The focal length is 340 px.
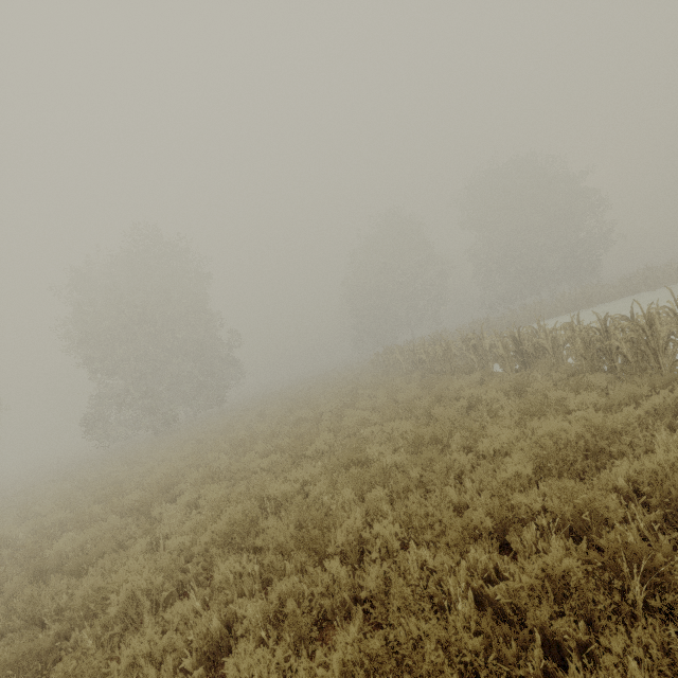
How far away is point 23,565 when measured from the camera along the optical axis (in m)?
7.87

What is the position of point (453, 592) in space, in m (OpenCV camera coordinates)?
(1.07, 2.36, 3.15)

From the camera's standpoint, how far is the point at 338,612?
12.5 ft

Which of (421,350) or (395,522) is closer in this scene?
(395,522)

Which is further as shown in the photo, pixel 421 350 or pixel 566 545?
pixel 421 350

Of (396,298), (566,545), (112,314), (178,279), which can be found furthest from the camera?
(396,298)

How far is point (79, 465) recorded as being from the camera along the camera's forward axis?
2292 cm

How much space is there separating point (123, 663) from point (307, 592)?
189 centimetres

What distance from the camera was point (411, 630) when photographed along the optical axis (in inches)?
113

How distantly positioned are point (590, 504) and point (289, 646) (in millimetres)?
3429

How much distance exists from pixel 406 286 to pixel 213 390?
88.1ft

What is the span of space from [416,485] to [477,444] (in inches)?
59.1

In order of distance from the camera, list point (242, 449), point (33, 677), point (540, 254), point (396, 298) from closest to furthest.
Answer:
point (33, 677) < point (242, 449) < point (540, 254) < point (396, 298)

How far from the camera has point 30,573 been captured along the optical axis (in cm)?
656

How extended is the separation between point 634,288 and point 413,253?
22.8 metres

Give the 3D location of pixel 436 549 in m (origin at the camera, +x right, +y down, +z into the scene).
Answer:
(1.14, 2.45, 3.94)

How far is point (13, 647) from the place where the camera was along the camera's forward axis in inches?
163

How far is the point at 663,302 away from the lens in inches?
846

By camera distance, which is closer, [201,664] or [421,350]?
[201,664]
